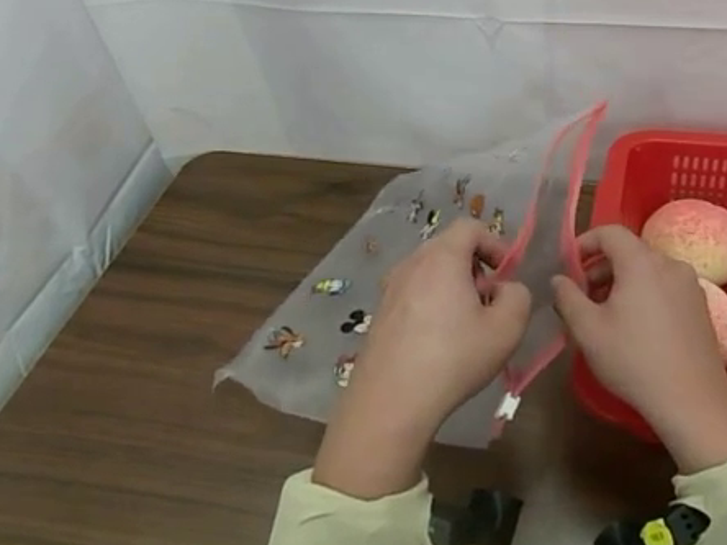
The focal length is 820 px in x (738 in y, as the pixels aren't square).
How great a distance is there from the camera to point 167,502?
0.59 meters

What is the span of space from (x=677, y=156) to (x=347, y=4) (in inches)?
11.26

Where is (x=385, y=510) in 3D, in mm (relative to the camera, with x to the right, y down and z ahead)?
(12, 113, 379)

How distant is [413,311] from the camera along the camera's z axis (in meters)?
0.40

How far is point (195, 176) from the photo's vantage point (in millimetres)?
807

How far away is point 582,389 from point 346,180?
37.1 centimetres

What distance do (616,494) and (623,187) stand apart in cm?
23.1

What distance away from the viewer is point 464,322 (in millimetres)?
397

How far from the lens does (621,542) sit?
41.9cm

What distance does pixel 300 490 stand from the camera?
1.294ft

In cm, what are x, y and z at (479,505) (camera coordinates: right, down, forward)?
(5.8, 12.7, 42.3)

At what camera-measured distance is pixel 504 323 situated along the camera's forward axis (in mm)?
408

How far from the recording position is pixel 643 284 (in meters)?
0.41

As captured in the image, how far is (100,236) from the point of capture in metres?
0.74

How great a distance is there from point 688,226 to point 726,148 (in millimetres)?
78

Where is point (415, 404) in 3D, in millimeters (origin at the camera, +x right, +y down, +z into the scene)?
(24, 65, 383)
